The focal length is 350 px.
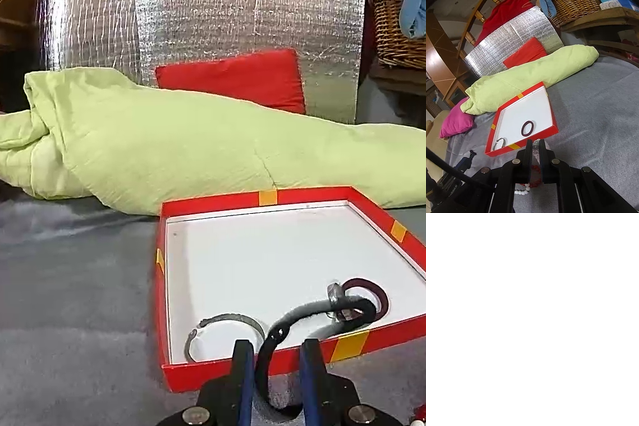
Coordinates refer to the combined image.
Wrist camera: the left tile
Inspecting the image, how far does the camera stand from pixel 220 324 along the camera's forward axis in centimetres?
27.6

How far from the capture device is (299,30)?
93.7 centimetres

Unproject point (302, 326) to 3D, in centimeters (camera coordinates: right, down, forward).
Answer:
(7.2, 9.2, 26.3)

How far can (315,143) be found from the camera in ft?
1.554

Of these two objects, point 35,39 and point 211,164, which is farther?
point 35,39

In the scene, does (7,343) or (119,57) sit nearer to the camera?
(7,343)

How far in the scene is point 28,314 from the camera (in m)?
0.307

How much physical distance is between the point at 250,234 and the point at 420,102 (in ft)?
3.274

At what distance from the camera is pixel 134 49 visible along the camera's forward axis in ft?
3.073

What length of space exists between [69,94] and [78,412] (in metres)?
0.459

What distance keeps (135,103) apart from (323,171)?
284 mm

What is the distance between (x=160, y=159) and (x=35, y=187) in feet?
0.636

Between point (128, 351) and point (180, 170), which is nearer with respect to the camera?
point (128, 351)

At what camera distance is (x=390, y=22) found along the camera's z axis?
72.2 cm

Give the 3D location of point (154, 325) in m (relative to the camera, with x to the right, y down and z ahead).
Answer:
(-0.054, 0.097, 0.291)

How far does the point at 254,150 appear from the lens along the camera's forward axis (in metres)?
0.460

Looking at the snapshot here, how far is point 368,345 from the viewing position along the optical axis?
0.743 feet
